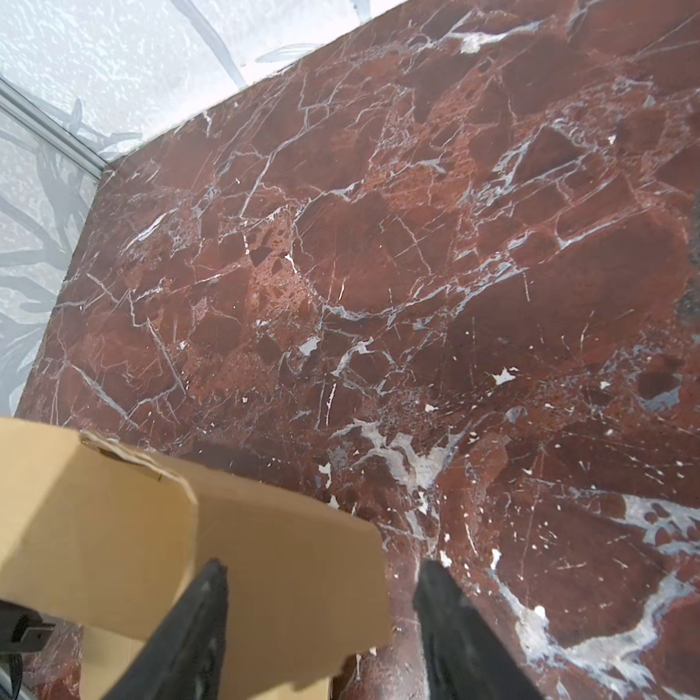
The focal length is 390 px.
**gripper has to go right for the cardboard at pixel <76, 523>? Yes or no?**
No

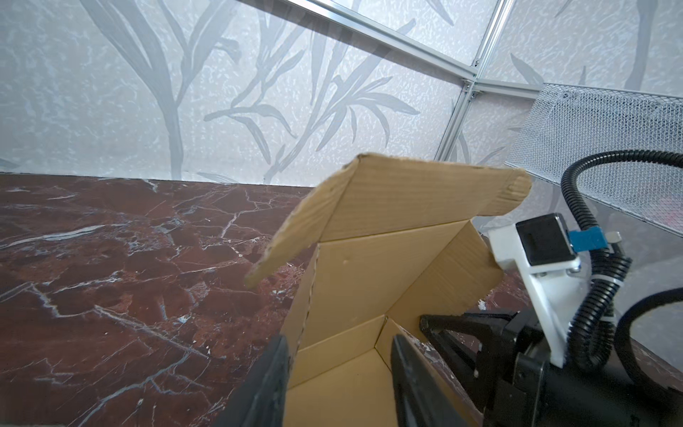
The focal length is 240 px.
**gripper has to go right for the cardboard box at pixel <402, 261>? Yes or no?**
Yes

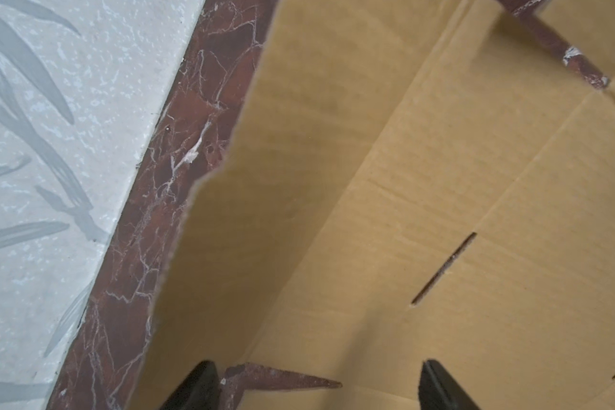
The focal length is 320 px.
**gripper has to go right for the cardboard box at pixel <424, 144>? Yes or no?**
Yes

